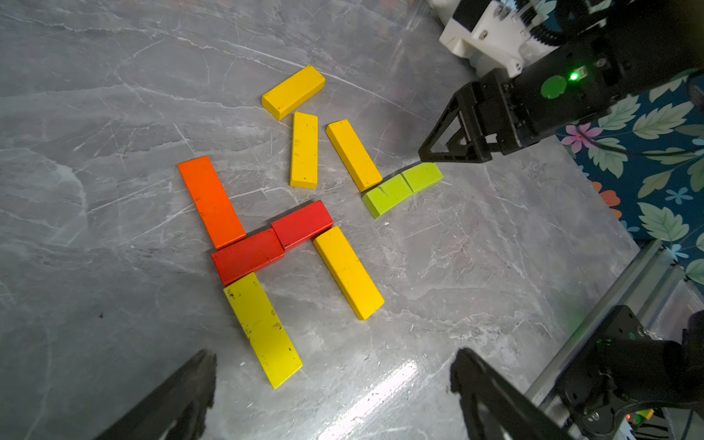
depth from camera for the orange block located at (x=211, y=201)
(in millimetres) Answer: 236 millimetres, roughly.
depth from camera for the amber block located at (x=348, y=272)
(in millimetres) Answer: 252 millimetres, roughly.
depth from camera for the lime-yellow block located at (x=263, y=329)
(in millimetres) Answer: 213 millimetres, roughly.
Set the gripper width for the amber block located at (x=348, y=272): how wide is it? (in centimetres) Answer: Around 3.2 centimetres, I'd say.
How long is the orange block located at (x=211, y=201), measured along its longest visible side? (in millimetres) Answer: Approximately 90 millimetres.
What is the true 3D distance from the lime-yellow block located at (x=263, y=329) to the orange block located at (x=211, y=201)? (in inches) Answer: 4.8 inches
